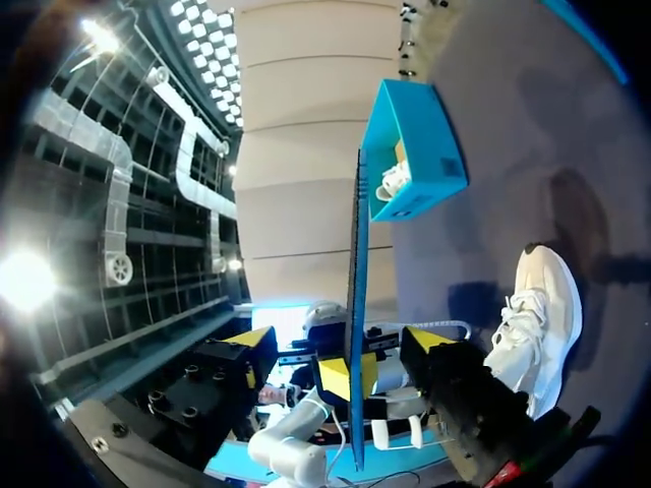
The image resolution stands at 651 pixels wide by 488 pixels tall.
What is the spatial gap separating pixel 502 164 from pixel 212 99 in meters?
6.687

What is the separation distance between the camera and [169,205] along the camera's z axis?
4103mm

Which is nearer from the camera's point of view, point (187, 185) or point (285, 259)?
point (285, 259)

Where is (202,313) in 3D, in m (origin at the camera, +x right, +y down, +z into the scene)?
(-4.195, 1.945, 5.397)

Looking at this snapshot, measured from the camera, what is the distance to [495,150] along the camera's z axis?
0.909 ft

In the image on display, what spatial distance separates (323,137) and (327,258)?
3.989 ft

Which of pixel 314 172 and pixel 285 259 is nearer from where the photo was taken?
pixel 314 172

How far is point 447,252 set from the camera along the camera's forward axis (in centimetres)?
50.7

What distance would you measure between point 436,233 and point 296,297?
175.9cm

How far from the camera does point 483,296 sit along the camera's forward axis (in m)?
0.362

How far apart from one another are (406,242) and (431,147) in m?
0.452

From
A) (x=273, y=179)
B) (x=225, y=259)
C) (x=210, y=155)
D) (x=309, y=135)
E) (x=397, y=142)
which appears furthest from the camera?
(x=225, y=259)

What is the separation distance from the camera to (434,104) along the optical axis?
39.6 centimetres

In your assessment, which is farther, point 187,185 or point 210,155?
point 210,155

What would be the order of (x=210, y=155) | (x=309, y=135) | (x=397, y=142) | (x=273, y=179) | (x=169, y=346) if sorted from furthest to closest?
(x=210, y=155) > (x=169, y=346) > (x=309, y=135) > (x=273, y=179) > (x=397, y=142)

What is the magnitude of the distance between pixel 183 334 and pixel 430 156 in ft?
21.141

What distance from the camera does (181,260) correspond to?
4.670 m

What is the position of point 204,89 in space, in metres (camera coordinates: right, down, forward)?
(-3.546, -4.221, 3.580)

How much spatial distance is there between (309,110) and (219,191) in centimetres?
537.7

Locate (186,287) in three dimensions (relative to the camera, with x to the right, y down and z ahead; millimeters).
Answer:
(-4303, 1040, 4844)

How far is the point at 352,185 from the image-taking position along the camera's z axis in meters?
1.875

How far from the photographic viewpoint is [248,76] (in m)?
1.569

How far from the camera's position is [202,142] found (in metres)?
4.726
